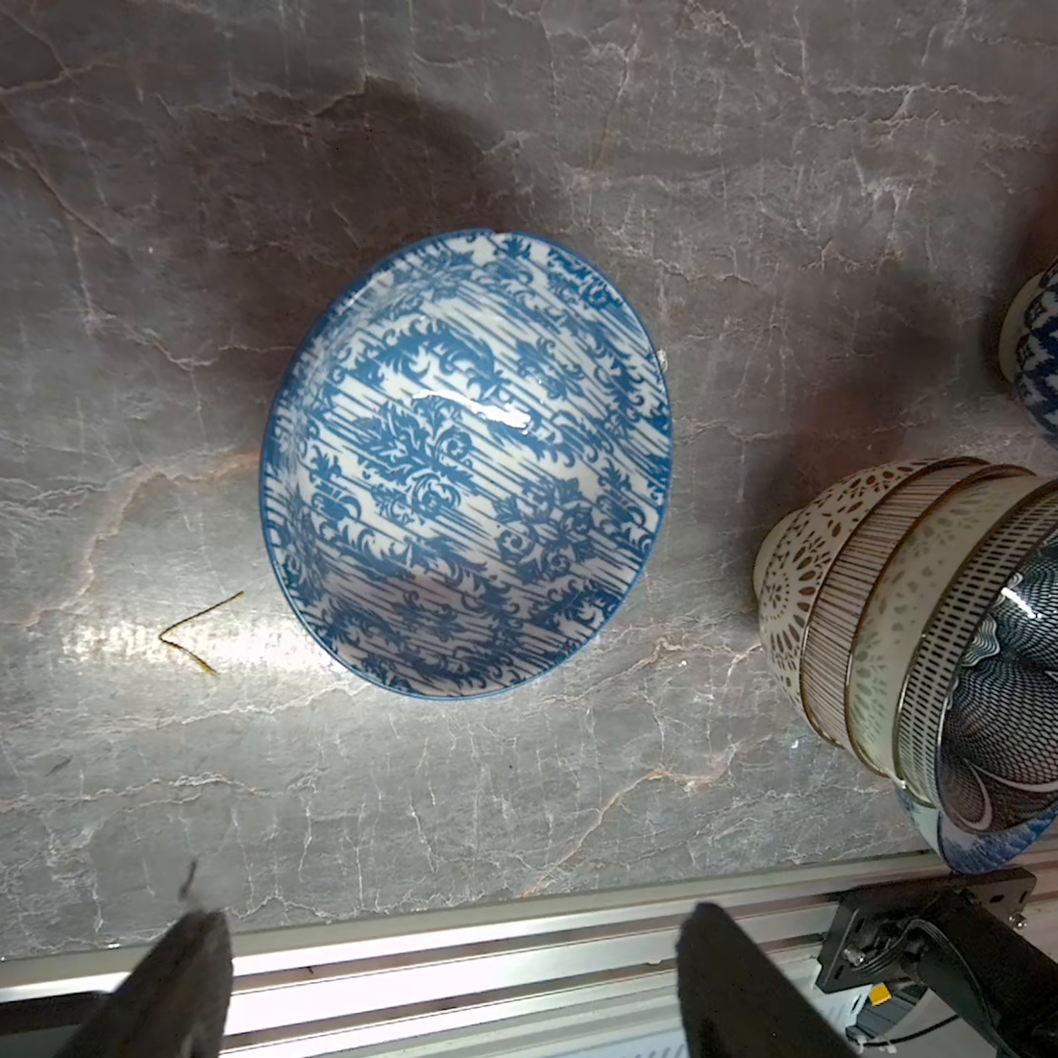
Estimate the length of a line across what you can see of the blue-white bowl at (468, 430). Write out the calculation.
True size ≈ 11.6 cm
Opposite edges: (466, 232), (466, 696)
Size in the image = 696 − 232 = 464 px
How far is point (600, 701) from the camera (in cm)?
28.7
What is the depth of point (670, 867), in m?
0.340
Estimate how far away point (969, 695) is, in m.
0.257
